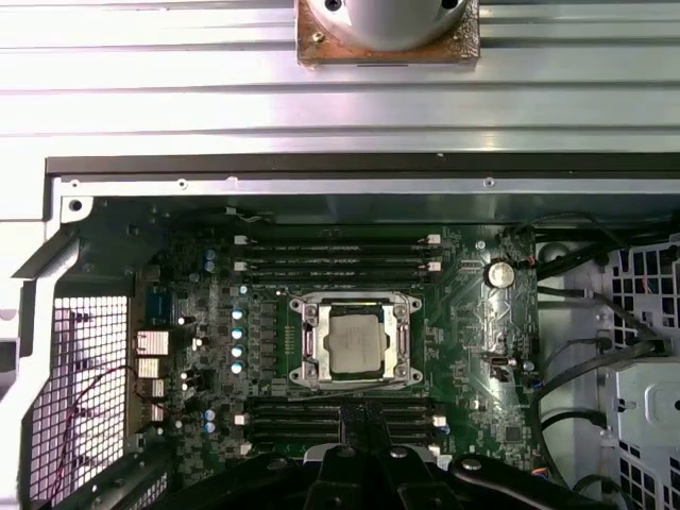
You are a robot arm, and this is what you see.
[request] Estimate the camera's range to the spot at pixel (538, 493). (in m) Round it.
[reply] It's roughly 0.10 m from the lens.
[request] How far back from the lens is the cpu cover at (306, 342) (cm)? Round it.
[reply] That's 32 cm.
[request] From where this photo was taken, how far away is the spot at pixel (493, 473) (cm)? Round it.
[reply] 10 cm.
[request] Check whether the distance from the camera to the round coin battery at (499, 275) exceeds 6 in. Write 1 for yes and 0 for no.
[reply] 1
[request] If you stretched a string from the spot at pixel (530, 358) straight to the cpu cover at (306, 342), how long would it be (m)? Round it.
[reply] About 0.17 m, straight-line.
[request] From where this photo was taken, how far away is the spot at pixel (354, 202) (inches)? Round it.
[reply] The spot at pixel (354, 202) sits about 11 in away.
